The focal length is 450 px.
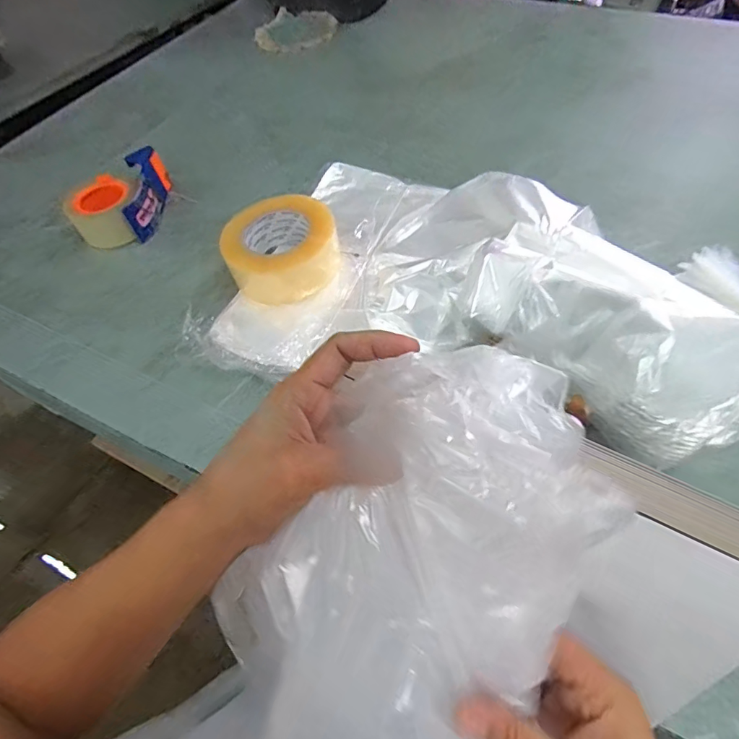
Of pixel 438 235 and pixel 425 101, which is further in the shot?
pixel 425 101

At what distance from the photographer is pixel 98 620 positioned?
25.9 centimetres

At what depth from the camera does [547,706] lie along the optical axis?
22.7 cm

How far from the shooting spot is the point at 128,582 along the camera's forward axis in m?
0.254

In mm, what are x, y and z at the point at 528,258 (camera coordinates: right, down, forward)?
(137, -96, 389)

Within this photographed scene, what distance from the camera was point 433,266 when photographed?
45.9 cm

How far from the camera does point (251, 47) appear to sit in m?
1.019

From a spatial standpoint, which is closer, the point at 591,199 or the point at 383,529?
the point at 383,529

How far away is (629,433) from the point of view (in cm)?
37.2

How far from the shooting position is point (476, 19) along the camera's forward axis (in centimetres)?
101.0

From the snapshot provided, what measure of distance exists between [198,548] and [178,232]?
576mm

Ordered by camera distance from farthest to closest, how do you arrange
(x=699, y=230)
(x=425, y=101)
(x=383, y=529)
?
(x=425, y=101), (x=699, y=230), (x=383, y=529)

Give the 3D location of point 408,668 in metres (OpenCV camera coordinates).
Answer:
(0.019, 0.143, 0.217)

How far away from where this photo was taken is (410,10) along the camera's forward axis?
41.44 inches

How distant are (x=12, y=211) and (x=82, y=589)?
0.755 m

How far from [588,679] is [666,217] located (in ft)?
2.016

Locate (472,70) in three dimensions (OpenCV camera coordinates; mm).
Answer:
(202, -586, 884)

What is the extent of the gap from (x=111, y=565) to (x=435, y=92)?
898mm

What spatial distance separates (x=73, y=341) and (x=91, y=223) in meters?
0.189

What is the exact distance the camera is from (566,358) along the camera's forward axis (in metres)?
0.389

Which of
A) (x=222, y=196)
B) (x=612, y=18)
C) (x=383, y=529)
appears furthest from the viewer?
(x=612, y=18)

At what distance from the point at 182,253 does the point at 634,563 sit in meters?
0.633

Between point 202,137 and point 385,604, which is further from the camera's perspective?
point 202,137
